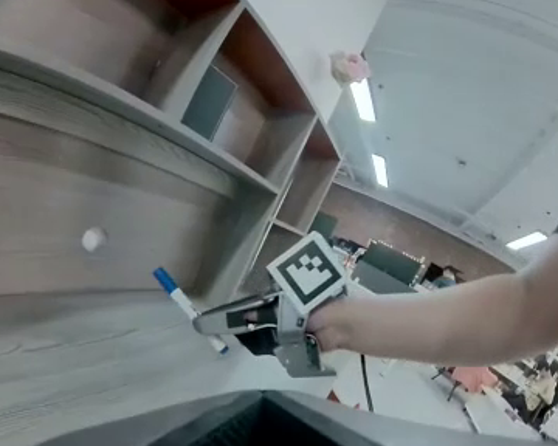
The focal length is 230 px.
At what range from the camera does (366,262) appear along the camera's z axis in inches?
76.96

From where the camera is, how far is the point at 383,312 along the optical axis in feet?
0.746

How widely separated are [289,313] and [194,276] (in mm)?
469

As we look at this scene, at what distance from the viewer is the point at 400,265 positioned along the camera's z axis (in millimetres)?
1779

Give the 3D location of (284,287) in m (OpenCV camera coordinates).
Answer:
(0.006, 0.061, 0.216)

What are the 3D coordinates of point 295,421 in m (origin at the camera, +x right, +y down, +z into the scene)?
(0.007, 0.072, 0.066)

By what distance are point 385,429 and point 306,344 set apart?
6.77 inches

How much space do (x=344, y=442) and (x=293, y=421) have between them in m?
0.023

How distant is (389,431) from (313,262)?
17.2 cm

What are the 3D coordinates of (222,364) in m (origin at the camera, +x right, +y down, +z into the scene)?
(-0.104, 0.258, 0.367)

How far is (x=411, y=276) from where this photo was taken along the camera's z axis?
1.699 meters

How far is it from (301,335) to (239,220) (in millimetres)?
458

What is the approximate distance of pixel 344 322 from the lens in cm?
22.9

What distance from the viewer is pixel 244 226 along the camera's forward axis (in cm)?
62.5

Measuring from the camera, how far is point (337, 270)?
0.223 metres

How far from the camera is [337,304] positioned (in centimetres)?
23.5

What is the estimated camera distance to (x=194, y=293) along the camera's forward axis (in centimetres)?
60.8
